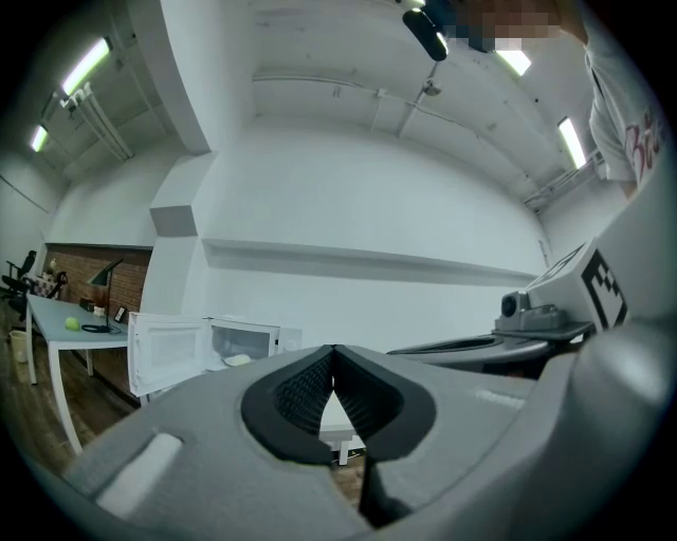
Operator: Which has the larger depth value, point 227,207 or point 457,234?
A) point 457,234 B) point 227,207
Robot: A)
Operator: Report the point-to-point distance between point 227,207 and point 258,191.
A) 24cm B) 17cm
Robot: A)
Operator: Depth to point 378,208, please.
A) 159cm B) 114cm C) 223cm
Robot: B)
